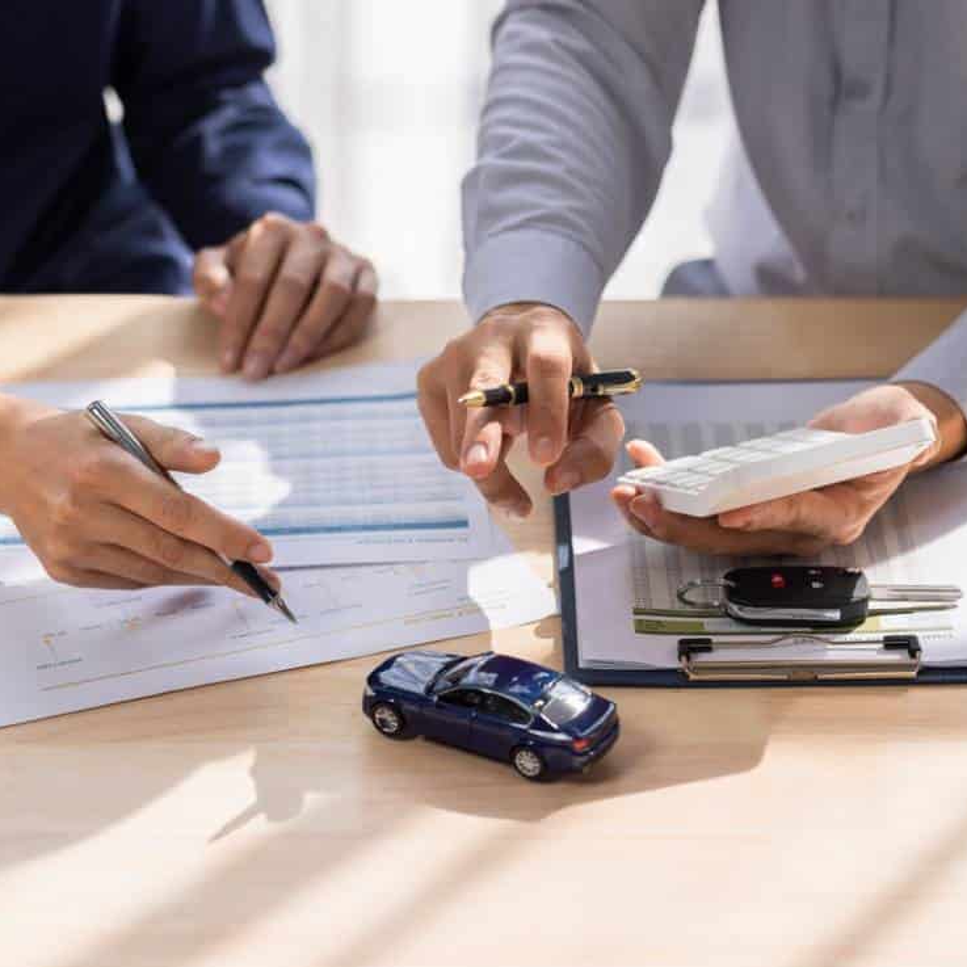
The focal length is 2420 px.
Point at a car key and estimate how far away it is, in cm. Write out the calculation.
Pixel: (811, 597)
Opposite edges: (676, 593), (959, 597)
Span in the image = √((959 - 676)² + (597 - 593)²) = 283 px
Physical span ≈ 13.6 cm
Distance from the camera = focal length × physical span / span in the image = 2420 × 13.6 / 283 = 116.3 cm
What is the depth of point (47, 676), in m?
1.142
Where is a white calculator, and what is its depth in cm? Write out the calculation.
Pixel: (778, 466)
Opposite edges: (621, 482), (936, 434)
Span in the image = √((936 - 621)² + (482 - 434)²) = 319 px
Physical span ≈ 15.3 cm
Distance from the camera = focal length × physical span / span in the image = 2420 × 15.3 / 319 = 116.1 cm
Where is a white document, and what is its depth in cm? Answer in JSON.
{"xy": [205, 631], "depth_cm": 117.2}
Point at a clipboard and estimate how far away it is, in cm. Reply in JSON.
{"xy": [682, 680], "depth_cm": 113.5}
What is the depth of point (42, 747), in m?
1.102
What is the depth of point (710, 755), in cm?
109.4
